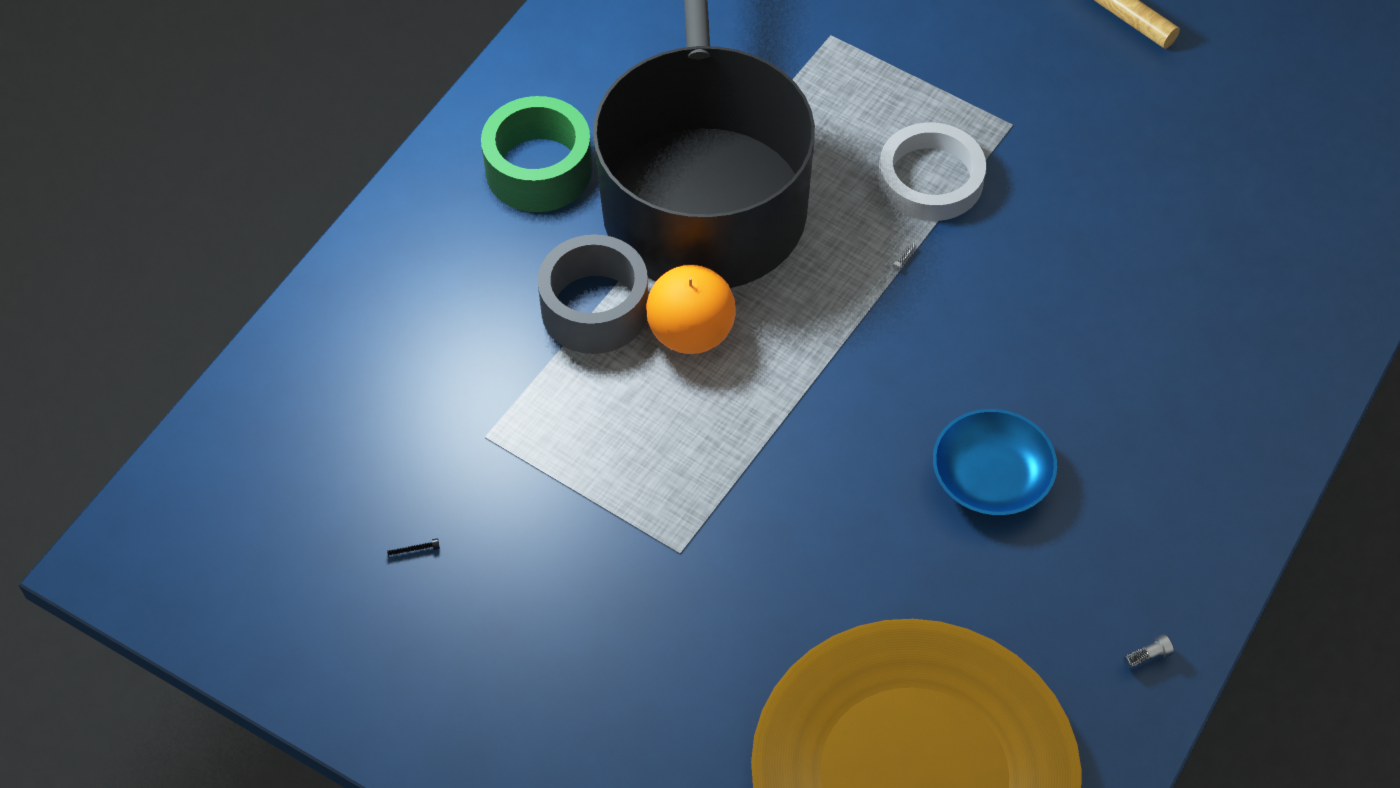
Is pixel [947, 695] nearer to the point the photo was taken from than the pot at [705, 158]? yep
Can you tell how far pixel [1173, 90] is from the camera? around 6.9 feet
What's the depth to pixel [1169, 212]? around 6.7 feet
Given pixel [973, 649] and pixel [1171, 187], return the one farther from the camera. pixel [1171, 187]
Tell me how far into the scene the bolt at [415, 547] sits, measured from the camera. around 6.0 feet
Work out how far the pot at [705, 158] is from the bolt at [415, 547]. around 1.6 feet
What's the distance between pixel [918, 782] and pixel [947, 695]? around 0.3 feet
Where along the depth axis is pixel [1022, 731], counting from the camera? around 5.7 feet
